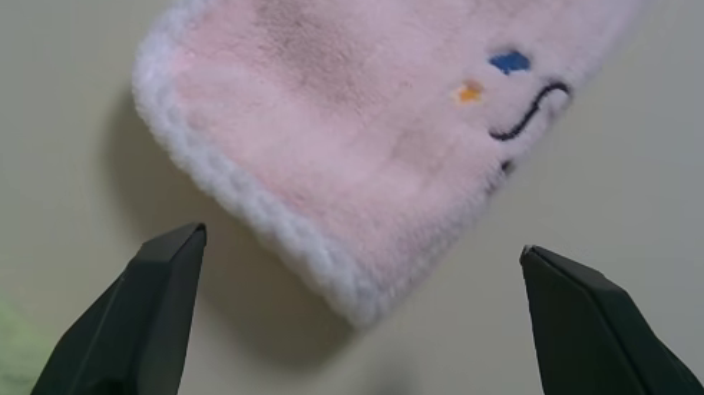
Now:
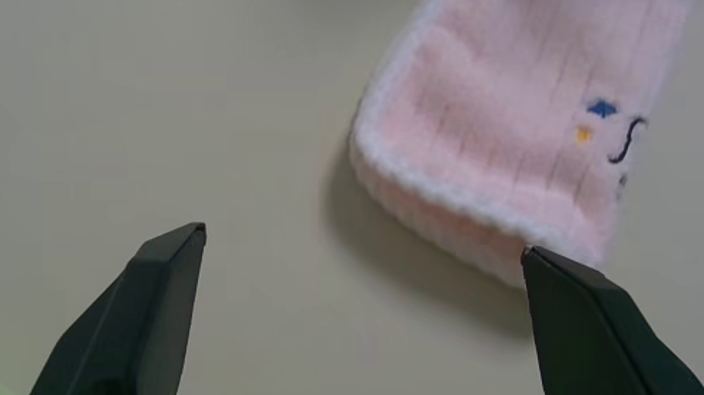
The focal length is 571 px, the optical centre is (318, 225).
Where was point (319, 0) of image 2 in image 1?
out of view
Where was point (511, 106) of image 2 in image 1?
[387, 36]
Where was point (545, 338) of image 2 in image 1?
on the gripper
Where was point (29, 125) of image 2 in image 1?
out of view
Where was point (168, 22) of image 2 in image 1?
out of view
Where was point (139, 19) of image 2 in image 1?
out of view
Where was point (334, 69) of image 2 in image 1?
out of view
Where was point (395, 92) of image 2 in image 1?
out of view
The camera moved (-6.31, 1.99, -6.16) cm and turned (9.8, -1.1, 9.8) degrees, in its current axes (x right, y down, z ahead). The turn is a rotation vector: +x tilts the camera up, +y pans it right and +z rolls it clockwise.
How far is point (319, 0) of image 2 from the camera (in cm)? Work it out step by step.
In image 1: out of view, so can't triangulate
Depth ≈ 27.8 cm
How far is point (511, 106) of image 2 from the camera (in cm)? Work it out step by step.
In image 1: (387, 36)
Lens distortion: small
Without the rotation = (387, 36) rotated by (-9.8, 1.1, -9.8) degrees = (371, 129)
Shift in x = 371 − 511 = -140 px
Pixels from centre = 371 − 318 = 53 px
Depth = (focal length × move right − pixels from centre × move ahead) / shift = (571 × (-6.31) − 53 × (-6.16)) / (-140) = (-3603.01 − (-326.48)) / (-140) = -3276.53 / (-140) = 23.4 cm
